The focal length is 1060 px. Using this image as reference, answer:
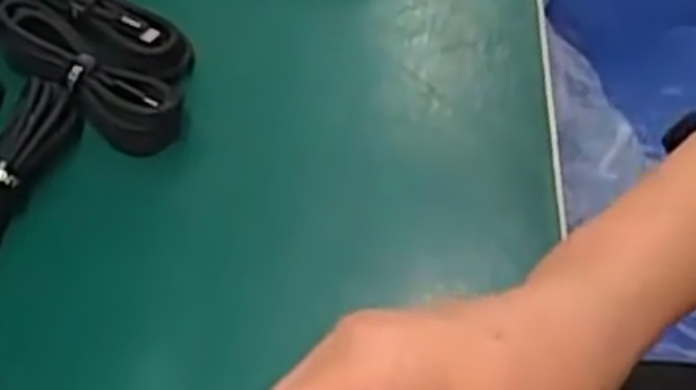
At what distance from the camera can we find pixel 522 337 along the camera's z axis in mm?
319

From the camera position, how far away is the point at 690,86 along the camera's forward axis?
1.368 metres

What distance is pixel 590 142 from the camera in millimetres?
1180

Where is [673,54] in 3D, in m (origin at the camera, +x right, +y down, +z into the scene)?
(0.410, -0.179, 1.372)

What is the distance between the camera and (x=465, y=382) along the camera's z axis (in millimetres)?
311

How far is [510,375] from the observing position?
0.314m

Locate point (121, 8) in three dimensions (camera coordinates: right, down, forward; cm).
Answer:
(-11.0, -9.1, 50.6)

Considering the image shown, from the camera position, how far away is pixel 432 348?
1.025 feet

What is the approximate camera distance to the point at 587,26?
1339 millimetres

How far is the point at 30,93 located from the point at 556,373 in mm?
276

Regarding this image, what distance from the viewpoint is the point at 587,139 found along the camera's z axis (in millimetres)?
1181

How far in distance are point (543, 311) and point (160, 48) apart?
0.783ft

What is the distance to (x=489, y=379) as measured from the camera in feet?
1.025

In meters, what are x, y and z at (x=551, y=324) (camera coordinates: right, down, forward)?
(0.060, 0.039, 0.324)
